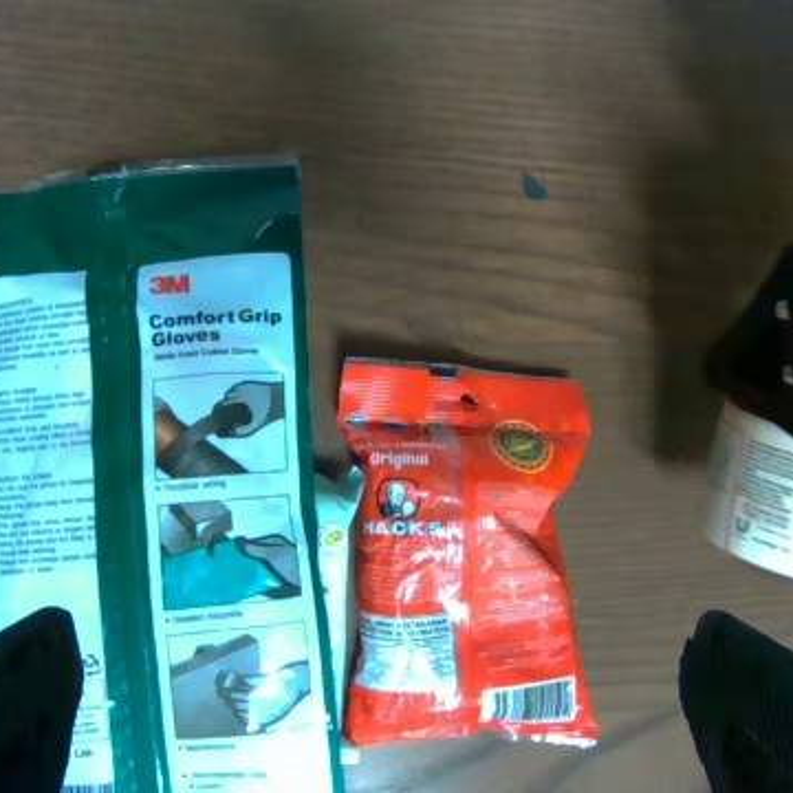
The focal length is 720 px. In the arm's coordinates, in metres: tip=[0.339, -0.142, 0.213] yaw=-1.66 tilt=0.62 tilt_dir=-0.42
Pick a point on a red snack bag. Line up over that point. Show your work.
Red snack bag: at (468, 437)
Where the gripper would land: (266, 544)
Offset right in the picture ≈ 0.083 m
Offset up in the picture ≈ 0.044 m
Picture right, in the arm's axes = (cos(yaw), sin(yaw)) = (cos(-1.66), sin(-1.66)) = (-0.089, -0.996)
Picture up, in the arm's axes = (-sin(yaw), cos(yaw)) = (0.996, -0.089)
Move = offset right × picture right + offset up × picture up = 0.083 × (-0.089, -0.996) + 0.044 × (0.996, -0.089) = (0.036, -0.087) m
Goal = tip + move = (0.339, -0.142) + (0.036, -0.087) = (0.375, -0.229) m
Length of the move = √(0.036² + (-0.087)²) = 0.094 m
Lined up before moving (within 0.02 m)? 0.094 ≥ 0.02, so no
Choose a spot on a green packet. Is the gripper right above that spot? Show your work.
Green packet: at (135, 263)
Where the gripper would land: (266, 544)
Offset right in the picture ≈ -0.053 m
Offset up in the picture ≈ 0.109 m
Picture right, in the arm's axes = (cos(yaw), sin(yaw)) = (cos(-1.66), sin(-1.66)) = (-0.089, -0.996)
Picture up, in the arm's axes = (-sin(yaw), cos(yaw)) = (0.996, -0.089)
Move = offset right × picture right + offset up × picture up = -0.053 × (-0.089, -0.996) + 0.109 × (0.996, -0.089) = (0.113, 0.043) m
Goal = tip + move = (0.339, -0.142) + (0.113, 0.043) = (0.452, -0.099) m
Length of the move = √(0.113² + 0.043²) = 0.121 m
Lined up (within 0.02 m)? 0.121 ≥ 0.02, so no
